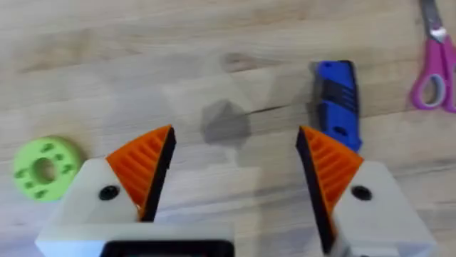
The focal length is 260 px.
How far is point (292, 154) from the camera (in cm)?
37.2
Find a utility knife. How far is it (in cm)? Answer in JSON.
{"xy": [335, 100], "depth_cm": 33.5}
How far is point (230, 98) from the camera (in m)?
0.370
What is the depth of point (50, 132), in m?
0.375
